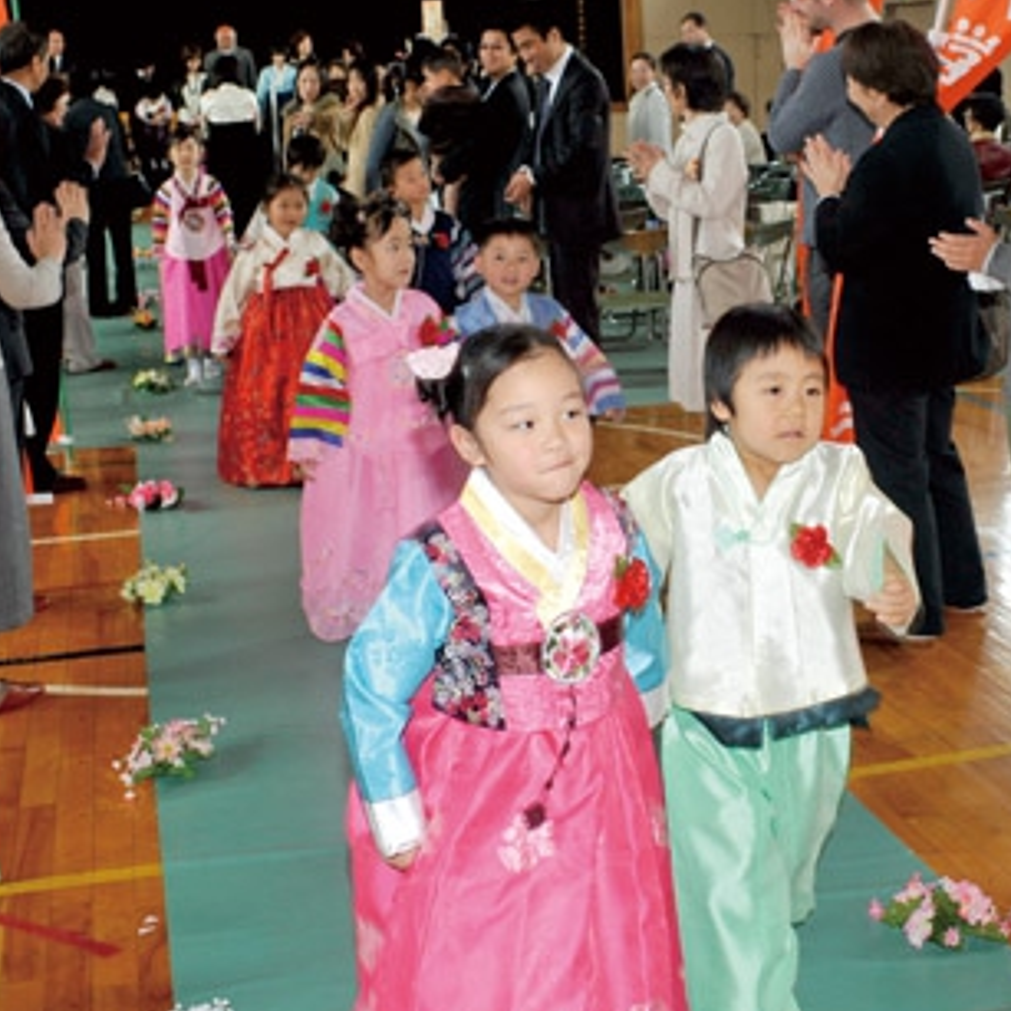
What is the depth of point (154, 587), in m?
5.273
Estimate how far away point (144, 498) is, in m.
6.398
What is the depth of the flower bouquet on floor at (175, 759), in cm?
397.3
